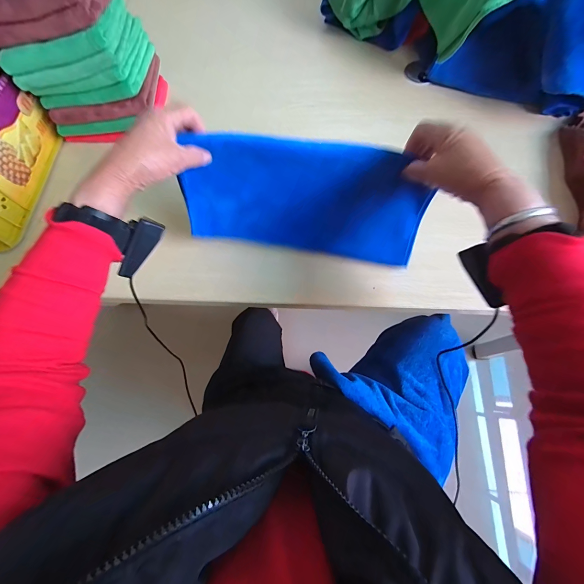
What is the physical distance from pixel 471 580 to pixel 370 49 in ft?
2.858

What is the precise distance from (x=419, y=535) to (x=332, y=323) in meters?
0.695

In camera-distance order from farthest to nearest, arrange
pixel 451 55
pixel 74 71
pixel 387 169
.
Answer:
pixel 451 55 → pixel 74 71 → pixel 387 169

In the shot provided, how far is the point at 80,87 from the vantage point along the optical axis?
0.478 meters

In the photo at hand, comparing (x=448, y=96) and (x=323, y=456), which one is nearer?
(x=323, y=456)

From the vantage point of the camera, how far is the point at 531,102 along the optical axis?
1.784 feet

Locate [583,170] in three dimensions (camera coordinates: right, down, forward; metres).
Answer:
(0.471, -0.196, 0.456)

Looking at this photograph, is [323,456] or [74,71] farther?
[74,71]

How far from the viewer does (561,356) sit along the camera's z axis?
0.708 ft

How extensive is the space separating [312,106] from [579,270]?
0.582 meters

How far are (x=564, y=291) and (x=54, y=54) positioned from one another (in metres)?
0.708

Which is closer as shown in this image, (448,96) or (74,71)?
(74,71)

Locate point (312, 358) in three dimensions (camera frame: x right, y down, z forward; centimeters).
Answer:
(4.7, 15.3, 64.9)

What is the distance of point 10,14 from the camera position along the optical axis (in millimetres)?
393

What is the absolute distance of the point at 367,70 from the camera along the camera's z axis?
638mm

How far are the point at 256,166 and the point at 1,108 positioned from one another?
0.458 m

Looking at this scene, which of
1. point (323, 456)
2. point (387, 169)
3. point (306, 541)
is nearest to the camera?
point (306, 541)

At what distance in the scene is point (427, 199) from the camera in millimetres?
385

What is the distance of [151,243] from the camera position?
12.95 inches

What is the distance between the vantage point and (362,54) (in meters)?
0.647

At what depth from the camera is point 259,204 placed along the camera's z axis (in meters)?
0.418

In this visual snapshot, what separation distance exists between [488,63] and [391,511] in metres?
0.750

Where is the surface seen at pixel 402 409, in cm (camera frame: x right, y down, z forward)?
(18.5, 19.6, 47.0)
